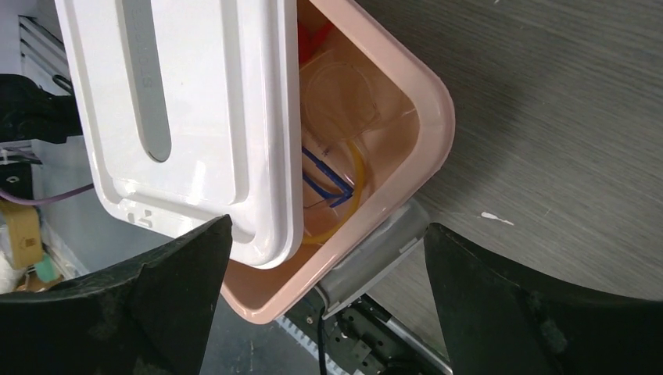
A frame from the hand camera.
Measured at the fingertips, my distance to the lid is 13.1 cm.
